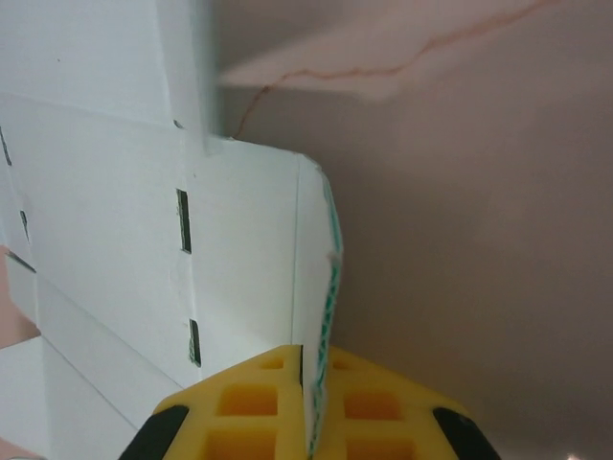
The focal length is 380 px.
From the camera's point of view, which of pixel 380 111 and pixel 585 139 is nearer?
pixel 585 139

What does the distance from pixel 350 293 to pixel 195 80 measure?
0.077m

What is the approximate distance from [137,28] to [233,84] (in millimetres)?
44

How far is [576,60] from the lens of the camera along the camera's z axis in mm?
64

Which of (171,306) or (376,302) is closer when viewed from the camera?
(376,302)

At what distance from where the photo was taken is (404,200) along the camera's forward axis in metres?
0.085

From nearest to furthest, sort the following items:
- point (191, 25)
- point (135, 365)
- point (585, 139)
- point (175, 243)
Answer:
point (585, 139) < point (191, 25) < point (175, 243) < point (135, 365)

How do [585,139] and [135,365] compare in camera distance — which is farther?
[135,365]

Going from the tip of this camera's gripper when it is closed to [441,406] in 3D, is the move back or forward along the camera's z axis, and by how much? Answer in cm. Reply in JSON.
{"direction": "back", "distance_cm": 3.1}

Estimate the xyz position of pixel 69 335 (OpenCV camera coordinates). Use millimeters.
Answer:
(-127, 57, 202)

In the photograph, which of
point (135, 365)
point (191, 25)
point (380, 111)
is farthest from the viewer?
point (135, 365)

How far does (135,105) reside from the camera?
0.427ft

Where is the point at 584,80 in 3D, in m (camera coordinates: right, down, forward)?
(0.048, -0.026, 0.063)

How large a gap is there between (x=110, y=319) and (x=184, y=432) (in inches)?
5.25

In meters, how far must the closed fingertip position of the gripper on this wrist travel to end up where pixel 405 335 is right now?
0.025

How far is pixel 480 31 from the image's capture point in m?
0.071

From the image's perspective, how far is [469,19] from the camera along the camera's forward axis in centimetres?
7.2

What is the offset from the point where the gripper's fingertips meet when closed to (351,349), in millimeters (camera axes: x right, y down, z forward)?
(11, -2, 5)

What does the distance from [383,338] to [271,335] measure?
0.113ft

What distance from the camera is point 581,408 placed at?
0.231 feet

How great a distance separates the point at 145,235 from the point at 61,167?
0.219 feet

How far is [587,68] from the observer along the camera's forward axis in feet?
0.207

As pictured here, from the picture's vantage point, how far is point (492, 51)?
0.231 ft

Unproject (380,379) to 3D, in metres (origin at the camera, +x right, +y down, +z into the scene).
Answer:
(0.015, 0.029, 0.073)

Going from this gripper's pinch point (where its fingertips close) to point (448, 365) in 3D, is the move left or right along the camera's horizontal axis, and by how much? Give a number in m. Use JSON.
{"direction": "right", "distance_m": 0.031}

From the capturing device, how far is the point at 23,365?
0.254 metres

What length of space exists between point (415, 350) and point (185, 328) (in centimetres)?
8.4
